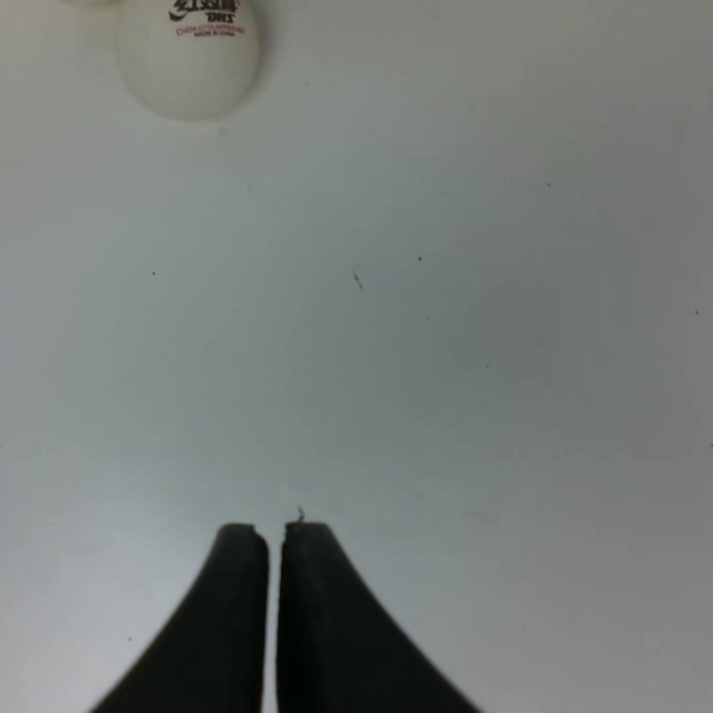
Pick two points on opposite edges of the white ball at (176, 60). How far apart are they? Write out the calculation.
Actual size ~ 3.7 cm
Edge pixels: (117, 60), (257, 60)
Size in pixels = 257 - 117 = 140 px
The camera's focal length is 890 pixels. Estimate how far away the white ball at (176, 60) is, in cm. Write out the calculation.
Distance from the camera = focal length * actual size / size in pixels = 890 * 3.7 / 140 = 23.5 cm
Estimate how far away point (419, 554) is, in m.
0.256
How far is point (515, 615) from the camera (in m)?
0.254
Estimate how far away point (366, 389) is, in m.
0.259
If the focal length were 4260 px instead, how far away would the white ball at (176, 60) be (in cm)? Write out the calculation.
Distance from the camera = focal length * actual size / size in pixels = 4260 * 3.7 / 140 = 112.6 cm
